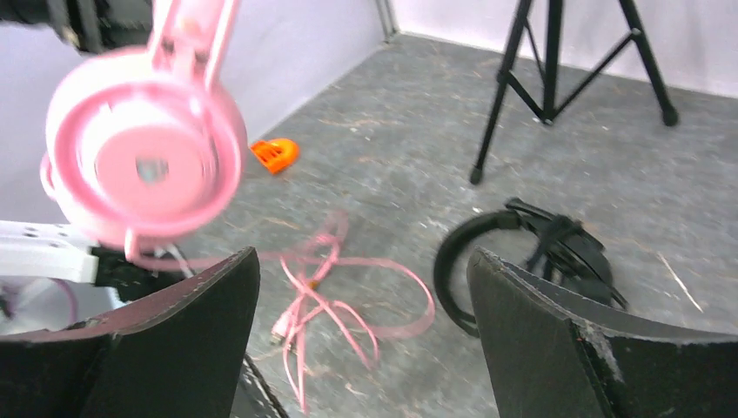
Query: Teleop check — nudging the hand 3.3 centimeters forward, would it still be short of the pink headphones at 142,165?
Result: Yes.
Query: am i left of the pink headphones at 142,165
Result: No.
